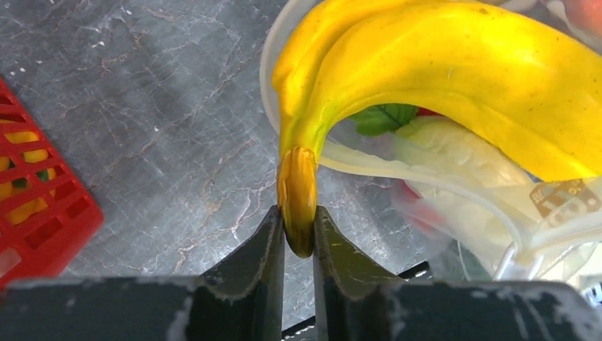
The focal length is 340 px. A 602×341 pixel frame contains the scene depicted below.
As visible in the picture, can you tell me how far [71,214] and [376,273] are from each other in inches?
8.83

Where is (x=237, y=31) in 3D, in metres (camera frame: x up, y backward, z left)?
(0.111, -0.274, 0.050)

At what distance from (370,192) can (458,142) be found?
128 mm

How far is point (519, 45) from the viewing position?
0.496 ft

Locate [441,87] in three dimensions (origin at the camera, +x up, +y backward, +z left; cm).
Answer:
(4.0, -16.5, -6.8)

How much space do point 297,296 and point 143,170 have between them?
174 mm

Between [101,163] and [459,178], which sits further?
[101,163]

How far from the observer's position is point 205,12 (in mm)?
269

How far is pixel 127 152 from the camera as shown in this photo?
276mm

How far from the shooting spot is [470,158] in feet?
0.61

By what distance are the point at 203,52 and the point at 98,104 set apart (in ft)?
0.30

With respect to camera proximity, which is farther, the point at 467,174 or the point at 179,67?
the point at 179,67

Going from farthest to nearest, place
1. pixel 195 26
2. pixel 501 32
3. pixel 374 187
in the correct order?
pixel 374 187, pixel 195 26, pixel 501 32

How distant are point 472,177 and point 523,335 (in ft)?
0.55

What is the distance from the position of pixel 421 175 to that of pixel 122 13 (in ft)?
0.81

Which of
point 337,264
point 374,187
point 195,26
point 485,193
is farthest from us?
point 374,187

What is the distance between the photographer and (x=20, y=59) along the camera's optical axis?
25.5 centimetres

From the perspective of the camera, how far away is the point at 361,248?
1.044ft

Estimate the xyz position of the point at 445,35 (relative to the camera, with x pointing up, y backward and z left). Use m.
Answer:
(0.059, -0.148, -0.063)

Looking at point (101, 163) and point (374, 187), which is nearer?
point (101, 163)

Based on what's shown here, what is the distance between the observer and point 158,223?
28.8 cm

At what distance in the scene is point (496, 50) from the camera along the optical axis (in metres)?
0.15

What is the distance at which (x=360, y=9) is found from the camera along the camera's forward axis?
0.15 metres
